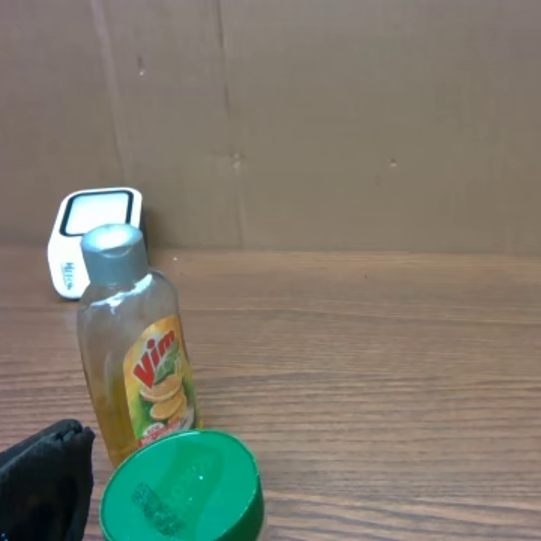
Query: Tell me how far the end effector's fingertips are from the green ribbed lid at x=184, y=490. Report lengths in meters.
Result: It measures 0.144 meters.
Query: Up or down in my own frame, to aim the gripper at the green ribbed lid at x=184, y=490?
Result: Move down.
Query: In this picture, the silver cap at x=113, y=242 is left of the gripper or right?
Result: That's left.
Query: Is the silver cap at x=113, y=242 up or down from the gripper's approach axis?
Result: Move the gripper down.
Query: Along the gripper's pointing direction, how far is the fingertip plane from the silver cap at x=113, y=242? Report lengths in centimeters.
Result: 16.2 centimeters forward.
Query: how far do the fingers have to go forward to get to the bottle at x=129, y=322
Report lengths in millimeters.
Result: It's 153 millimeters.
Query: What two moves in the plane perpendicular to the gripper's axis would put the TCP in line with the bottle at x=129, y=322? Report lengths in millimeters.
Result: It's 116 millimeters left and 64 millimeters down in the gripper's frame.
